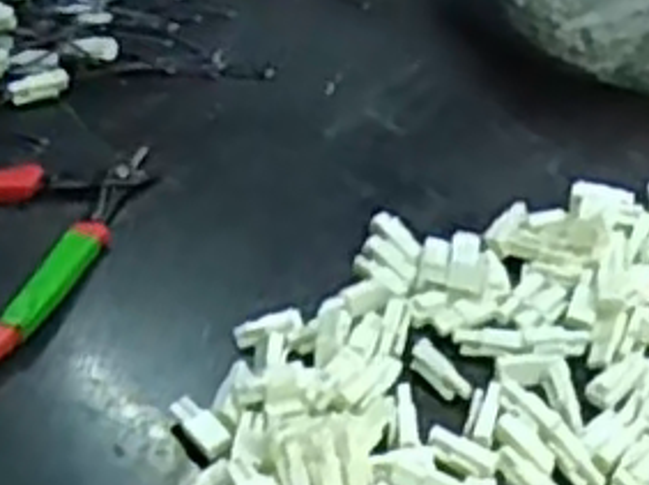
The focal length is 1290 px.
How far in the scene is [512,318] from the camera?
485 mm

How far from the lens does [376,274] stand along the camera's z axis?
495 mm

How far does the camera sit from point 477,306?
486 millimetres

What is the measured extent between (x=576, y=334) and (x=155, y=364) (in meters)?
0.15

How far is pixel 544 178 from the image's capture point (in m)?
0.55

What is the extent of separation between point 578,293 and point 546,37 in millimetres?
128

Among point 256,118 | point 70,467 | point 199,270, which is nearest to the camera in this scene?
point 70,467

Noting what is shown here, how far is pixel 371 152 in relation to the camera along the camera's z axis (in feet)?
1.82

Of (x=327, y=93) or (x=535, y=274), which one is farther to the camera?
(x=327, y=93)

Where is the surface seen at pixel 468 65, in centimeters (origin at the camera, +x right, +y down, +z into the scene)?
(6.6, -8.2, 59.7)

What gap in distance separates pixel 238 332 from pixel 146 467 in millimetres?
66

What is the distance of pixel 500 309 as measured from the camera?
48.6 centimetres

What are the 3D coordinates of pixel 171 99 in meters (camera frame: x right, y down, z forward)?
(-0.068, -0.063, 0.573)

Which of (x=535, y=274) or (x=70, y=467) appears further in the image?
(x=535, y=274)

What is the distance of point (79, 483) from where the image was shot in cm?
42.5

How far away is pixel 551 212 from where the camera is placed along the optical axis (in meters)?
0.52

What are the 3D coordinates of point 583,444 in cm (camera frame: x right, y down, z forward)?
(8.9, 7.0, 44.6)

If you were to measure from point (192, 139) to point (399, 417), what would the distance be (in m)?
0.17

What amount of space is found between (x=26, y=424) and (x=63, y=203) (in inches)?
4.25

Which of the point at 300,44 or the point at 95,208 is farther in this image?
the point at 300,44

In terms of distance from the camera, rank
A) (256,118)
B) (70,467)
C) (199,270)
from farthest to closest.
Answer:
(256,118)
(199,270)
(70,467)

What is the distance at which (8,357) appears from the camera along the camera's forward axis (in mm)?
460

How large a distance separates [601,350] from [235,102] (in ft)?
0.66
